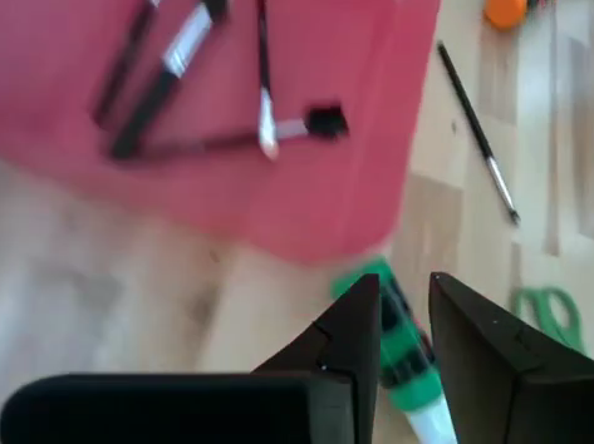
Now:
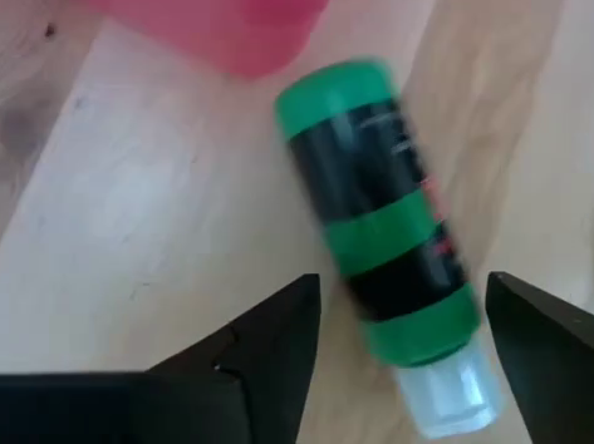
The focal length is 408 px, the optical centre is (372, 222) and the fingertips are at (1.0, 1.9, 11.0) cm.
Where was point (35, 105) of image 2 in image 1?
[209, 294]
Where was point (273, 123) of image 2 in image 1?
[329, 288]
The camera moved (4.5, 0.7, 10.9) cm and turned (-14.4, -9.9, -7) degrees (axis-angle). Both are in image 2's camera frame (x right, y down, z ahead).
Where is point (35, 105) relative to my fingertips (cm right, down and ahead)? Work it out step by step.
In image 1: (209, 294)
Lens distortion: small
Corrected for the turn = (209, 294) rotated by (14.4, 9.9, 7) degrees = (286, 175)
Parallax in x = 286 - 35 = 251 px
Pixels from centre = 286 - 372 = -86 px
Depth = (focal length * move right - pixels from centre * move ahead) / parallax = (408 * 4.5 - (-86) * 10.9) / 251 = (1836 - (-937.4)) / 251 = 2773.4 / 251 = 11.0 cm
Right of the camera = (x - centre x) * depth / focal length = (35 - 372) * 11.0 / 408 = -9.1 cm
Down from the camera = (y - centre y) * depth / focal length = (105 - 222) * 11.0 / 408 = -3.2 cm
Offset = (right, down, depth) - fingertips = (-9.1, -3.2, 11.0) - (1.0, 1.9, 11.0) = (-10.1, -5.1, 0.0) cm
Between the fingers? no
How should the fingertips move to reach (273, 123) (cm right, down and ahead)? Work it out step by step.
In image 1: (329, 288)
Lens distortion: small
Corrected for the turn = (329, 288) rotated by (14.4, 9.9, 7) degrees = (399, 183)
Parallax in x = 399 - 273 = 126 px
Pixels from centre = 399 - 372 = 27 px
Depth = (focal length * move right - pixels from centre * move ahead) / parallax = (408 * 4.5 - 27 * 10.9) / 126 = (1836 - 294.3) / 126 = 1541.7 / 126 = 12.2 cm
Right of the camera = (x - centre x) * depth / focal length = (273 - 372) * 12.2 / 408 = -3.0 cm
Down from the camera = (y - centre y) * depth / focal length = (123 - 222) * 12.2 / 408 = -3.0 cm
Offset = (right, down, depth) - fingertips = (-3.0, -3.0, 12.2) - (1.0, 1.9, 11.0) = (-4.0, -4.9, 1.2) cm
Between the fingers? no
